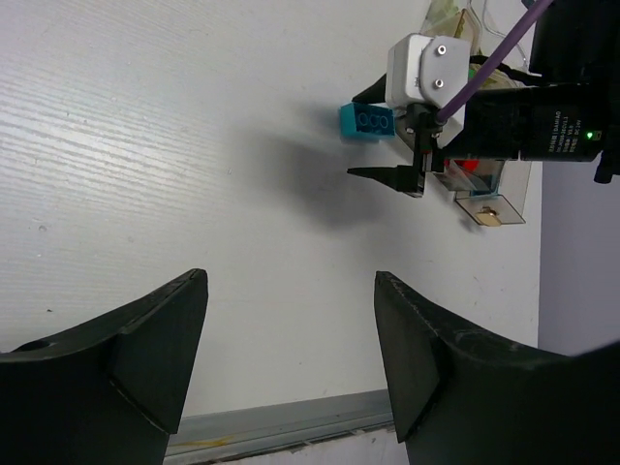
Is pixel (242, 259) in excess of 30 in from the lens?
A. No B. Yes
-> A.
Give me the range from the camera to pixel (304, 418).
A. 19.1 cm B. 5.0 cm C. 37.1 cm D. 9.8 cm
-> C.
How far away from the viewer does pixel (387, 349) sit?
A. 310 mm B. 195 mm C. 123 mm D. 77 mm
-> C.
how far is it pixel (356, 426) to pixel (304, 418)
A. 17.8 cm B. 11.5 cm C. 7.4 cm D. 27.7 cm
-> C.
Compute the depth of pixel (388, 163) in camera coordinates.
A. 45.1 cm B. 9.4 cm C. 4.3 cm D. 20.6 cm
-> A.
